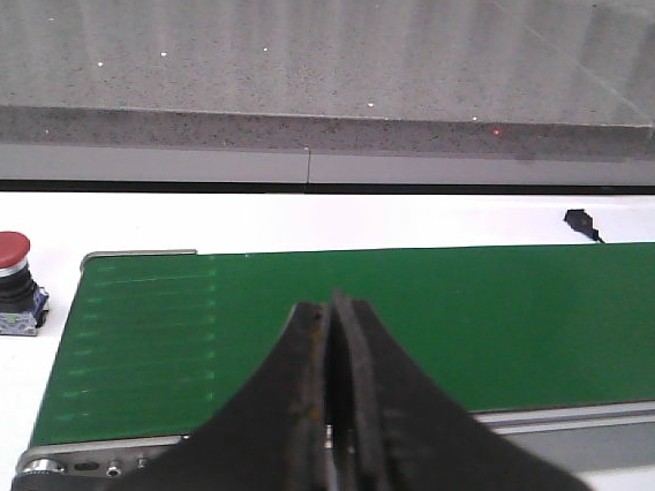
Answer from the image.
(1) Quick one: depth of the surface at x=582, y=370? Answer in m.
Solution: Close to 0.368 meters.
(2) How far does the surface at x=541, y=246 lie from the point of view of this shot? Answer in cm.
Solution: I'd say 46.9 centimeters.
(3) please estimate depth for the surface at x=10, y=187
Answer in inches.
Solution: I'd say 23.2 inches.
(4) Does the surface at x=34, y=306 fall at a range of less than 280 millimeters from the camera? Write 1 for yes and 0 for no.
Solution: 0
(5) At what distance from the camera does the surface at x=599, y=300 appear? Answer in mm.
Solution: The surface at x=599, y=300 sits about 422 millimeters away.
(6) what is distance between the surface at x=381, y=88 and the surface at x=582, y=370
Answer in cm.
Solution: The distance is about 38.3 centimeters.
